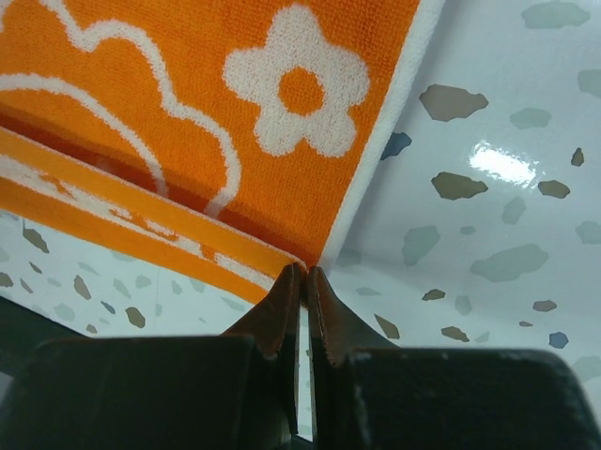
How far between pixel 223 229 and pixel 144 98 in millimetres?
60

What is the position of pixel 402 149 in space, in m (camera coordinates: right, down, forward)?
(0.035, -0.030, 0.135)

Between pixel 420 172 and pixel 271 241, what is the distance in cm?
6.8

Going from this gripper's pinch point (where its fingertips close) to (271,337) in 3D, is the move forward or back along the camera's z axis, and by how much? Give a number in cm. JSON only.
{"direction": "back", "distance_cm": 7.2}

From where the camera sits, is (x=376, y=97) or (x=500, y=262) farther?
(x=500, y=262)

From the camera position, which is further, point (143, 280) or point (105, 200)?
point (143, 280)

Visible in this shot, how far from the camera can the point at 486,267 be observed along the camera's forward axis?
0.495ft

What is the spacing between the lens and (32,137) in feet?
0.557

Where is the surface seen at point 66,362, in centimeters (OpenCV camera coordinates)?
(-2.2, 1.2, 3.3)

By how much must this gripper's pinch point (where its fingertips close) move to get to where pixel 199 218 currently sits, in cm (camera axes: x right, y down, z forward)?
(-4.5, -2.3, 0.8)

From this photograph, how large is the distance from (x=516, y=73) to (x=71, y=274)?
261mm

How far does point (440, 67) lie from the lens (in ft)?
0.387

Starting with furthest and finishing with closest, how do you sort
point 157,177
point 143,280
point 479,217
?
point 143,280
point 157,177
point 479,217

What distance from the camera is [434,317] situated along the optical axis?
0.564 ft

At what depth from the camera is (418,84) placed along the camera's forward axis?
12.2 cm

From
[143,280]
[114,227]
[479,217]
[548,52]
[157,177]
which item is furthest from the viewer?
[143,280]

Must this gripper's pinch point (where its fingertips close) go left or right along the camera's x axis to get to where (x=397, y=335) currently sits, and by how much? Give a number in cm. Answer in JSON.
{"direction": "right", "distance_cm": 4.6}

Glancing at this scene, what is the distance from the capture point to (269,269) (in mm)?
159

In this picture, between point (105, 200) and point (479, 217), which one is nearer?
point (479, 217)

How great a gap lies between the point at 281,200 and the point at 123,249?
0.319 feet

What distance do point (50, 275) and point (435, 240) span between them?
244 millimetres

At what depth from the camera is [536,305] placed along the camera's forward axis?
0.503 feet

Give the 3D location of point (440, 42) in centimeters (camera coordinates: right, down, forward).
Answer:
(4.2, -5.9, 11.4)

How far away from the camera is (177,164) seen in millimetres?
156

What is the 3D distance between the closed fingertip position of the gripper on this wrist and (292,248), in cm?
1.7

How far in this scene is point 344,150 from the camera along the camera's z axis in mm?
134

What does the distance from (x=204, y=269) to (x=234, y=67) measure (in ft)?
0.319
